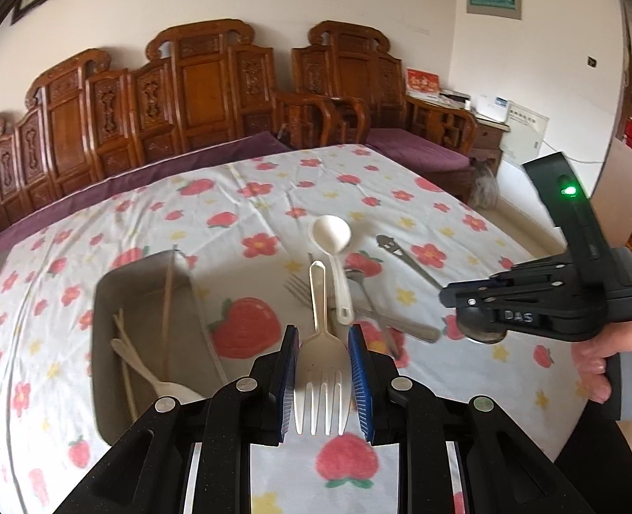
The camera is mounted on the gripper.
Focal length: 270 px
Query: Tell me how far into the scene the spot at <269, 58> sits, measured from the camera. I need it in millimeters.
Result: About 1037 mm from the camera.
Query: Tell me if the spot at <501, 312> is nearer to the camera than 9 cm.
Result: No.
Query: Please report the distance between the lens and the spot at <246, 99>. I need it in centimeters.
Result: 108.8 cm, roughly.
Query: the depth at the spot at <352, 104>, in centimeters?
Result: Depth: 80.9 cm.
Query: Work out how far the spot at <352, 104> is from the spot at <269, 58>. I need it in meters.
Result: About 0.609 m apart.
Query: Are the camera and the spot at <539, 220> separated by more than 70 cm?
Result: Yes.
